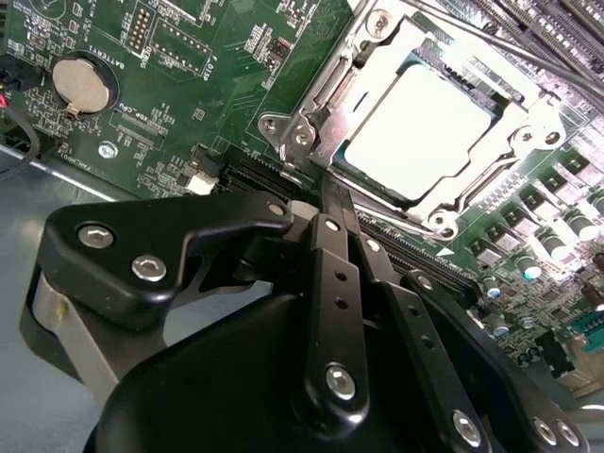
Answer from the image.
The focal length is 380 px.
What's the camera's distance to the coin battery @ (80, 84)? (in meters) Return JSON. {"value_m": 0.135}
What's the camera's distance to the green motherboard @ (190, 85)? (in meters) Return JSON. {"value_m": 0.139}
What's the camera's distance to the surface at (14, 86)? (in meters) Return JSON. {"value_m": 0.129}
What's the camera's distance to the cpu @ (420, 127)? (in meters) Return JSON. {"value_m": 0.136}
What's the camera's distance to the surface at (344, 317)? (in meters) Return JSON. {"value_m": 0.078}
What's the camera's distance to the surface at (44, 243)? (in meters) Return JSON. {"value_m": 0.069}
